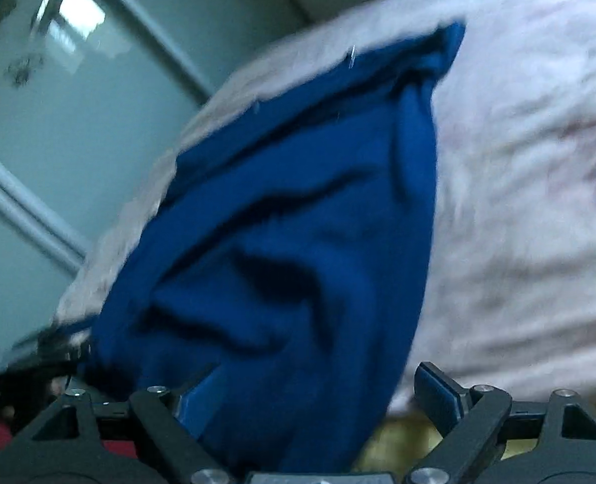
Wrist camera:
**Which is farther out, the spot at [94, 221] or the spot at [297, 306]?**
spot at [94, 221]

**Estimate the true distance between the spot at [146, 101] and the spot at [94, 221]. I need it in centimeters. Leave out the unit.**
45.0

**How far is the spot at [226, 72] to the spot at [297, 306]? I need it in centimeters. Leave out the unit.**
139.8

